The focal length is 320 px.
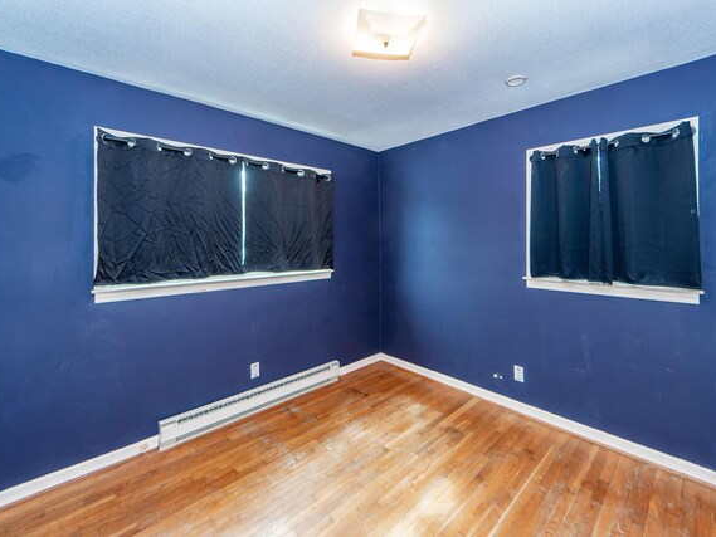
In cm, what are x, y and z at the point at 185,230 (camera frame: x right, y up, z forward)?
(-124, 27, 234)

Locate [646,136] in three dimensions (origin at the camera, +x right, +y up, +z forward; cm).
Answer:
(179, 82, 191)

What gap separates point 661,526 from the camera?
1.52m

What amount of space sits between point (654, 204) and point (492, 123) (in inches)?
52.9

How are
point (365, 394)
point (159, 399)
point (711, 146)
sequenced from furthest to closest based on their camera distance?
point (365, 394) > point (159, 399) > point (711, 146)

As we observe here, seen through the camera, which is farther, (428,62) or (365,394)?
(365,394)

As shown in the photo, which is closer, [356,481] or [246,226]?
[356,481]

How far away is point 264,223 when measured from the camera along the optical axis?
2743 mm

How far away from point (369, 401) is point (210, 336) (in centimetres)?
144

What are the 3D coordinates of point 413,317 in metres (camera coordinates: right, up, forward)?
(0.61, -0.53, 3.43)

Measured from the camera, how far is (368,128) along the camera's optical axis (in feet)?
9.78

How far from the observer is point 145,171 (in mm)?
2141

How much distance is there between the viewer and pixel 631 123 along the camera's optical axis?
6.59 feet

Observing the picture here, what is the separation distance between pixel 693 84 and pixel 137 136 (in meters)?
3.44

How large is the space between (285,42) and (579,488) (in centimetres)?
295

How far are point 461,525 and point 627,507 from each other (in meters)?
0.90

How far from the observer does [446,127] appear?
295 centimetres

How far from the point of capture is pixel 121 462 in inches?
82.9

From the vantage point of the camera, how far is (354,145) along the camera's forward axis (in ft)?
11.3

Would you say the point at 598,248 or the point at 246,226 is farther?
the point at 246,226

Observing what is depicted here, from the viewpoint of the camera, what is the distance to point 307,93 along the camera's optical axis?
2.28m

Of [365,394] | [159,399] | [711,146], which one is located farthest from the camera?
[365,394]

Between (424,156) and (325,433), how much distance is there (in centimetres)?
270
